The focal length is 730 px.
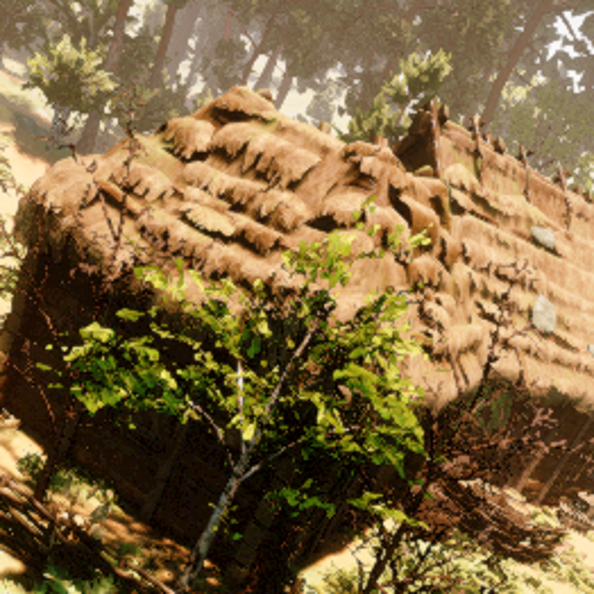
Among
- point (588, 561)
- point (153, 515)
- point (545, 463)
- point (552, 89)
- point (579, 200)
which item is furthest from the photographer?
point (552, 89)

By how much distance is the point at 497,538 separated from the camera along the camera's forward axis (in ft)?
49.9

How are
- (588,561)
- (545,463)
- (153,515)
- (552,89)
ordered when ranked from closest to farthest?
(153,515), (588,561), (545,463), (552,89)

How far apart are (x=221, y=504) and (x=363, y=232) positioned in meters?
4.41

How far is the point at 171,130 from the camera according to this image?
12.3 m

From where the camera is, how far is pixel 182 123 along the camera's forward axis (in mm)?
12292

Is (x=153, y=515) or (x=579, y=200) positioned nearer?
(x=153, y=515)

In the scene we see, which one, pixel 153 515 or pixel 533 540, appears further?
pixel 533 540

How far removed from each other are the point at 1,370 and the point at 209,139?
5247mm

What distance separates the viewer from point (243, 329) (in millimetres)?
9783

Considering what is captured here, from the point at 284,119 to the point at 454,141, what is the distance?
763 cm

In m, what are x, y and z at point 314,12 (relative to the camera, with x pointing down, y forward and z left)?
(-19.62, 57.11, -1.03)

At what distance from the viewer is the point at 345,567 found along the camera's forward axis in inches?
475

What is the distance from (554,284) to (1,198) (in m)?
20.6

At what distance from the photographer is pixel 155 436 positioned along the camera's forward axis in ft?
37.3

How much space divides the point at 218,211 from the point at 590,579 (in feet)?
40.5

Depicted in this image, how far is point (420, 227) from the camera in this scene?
11.9 meters

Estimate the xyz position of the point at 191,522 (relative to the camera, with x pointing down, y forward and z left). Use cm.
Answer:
(356, 1086, 166)

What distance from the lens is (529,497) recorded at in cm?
1984

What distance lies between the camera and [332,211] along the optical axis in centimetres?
1083

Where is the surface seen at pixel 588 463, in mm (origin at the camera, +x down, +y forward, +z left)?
(4847, 20532, -8255)

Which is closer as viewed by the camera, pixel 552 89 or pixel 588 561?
pixel 588 561

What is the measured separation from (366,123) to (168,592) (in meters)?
28.9
